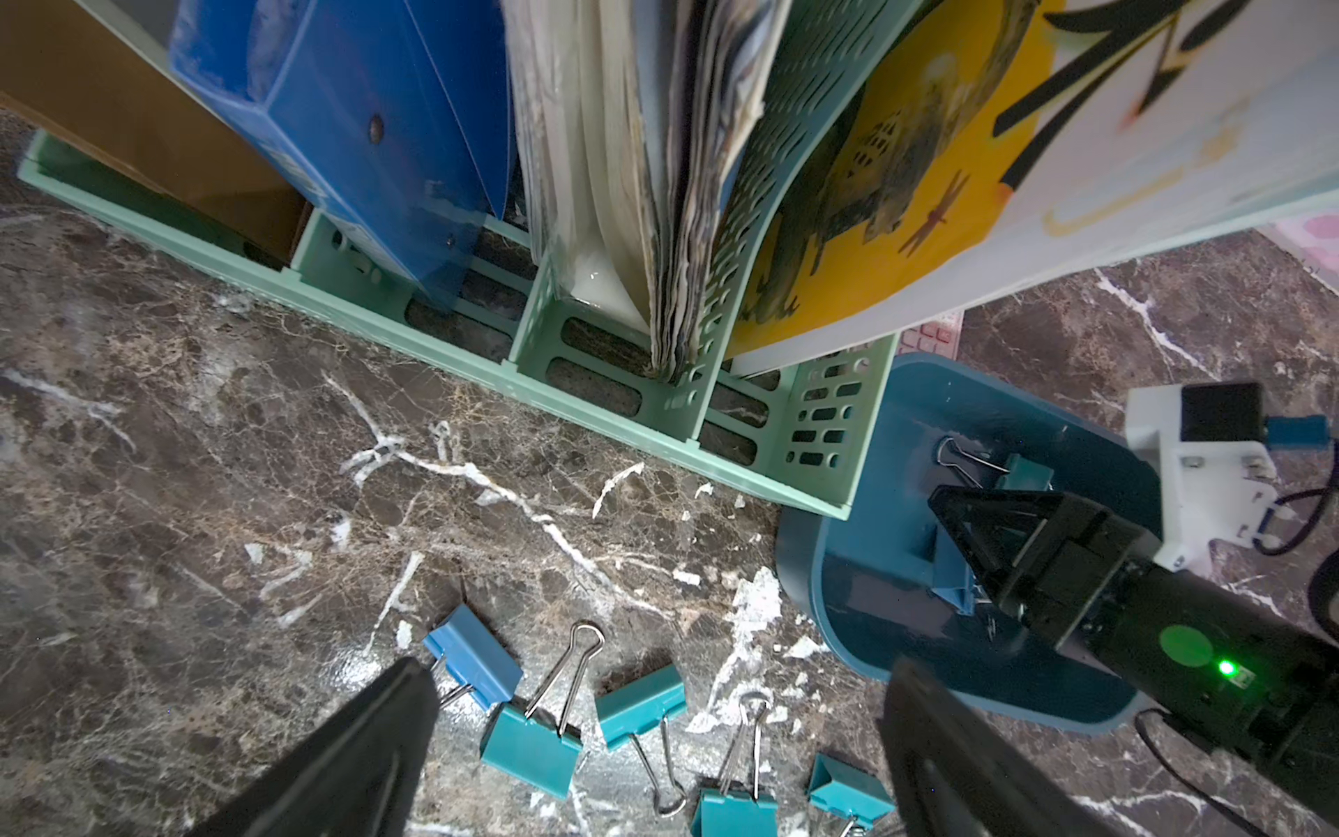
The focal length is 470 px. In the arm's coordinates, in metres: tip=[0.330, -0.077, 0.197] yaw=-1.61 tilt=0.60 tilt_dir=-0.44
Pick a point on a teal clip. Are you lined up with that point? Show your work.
Teal clip: pixel (527, 748)
Where the gripper would land, going straight down: (571, 536)
Offset right in the picture ≈ -0.023 m
Offset up in the picture ≈ -0.102 m
Picture right, in the arm's axes = (cos(yaw), sin(yaw)) = (cos(-1.61), sin(-1.61)) = (-0.039, -0.999)
Picture up, in the arm's axes = (-sin(yaw), cos(yaw)) = (0.999, -0.039)
Move = offset right × picture right + offset up × picture up = -0.023 × (-0.039, -0.999) + (-0.102) × (0.999, -0.039) = (-0.101, 0.027) m
Goal = tip + move = (0.330, -0.077) + (-0.101, 0.027) = (0.229, -0.050) m
Distance to move = √((-0.101)² + 0.027²) = 0.105 m
Lined up (within 0.02 m)? 0.105 ≥ 0.02, so no
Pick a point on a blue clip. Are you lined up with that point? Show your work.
Blue clip: pixel (467, 649)
Where the gripper would land, going straight down: (571, 536)
Offset right in the picture ≈ -0.054 m
Offset up in the picture ≈ -0.048 m
Picture right, in the arm's axes = (cos(yaw), sin(yaw)) = (cos(-1.61), sin(-1.61)) = (-0.039, -0.999)
Picture up, in the arm's axes = (-sin(yaw), cos(yaw)) = (0.999, -0.039)
Move = offset right × picture right + offset up × picture up = -0.054 × (-0.039, -0.999) + (-0.048) × (0.999, -0.039) = (-0.046, 0.056) m
Goal = tip + move = (0.330, -0.077) + (-0.046, 0.056) = (0.284, -0.021) m
Distance to move = √((-0.046)² + 0.056²) = 0.072 m
Lined up (within 0.02 m)? 0.072 ≥ 0.02, so no
